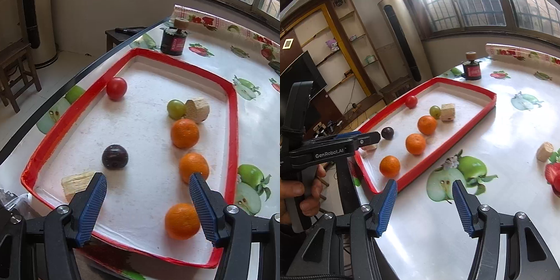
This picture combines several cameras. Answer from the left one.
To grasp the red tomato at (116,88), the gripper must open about 3.0 centimeters.
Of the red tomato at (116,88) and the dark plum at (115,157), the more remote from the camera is the red tomato.
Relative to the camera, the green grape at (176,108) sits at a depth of 22.8 centimeters.
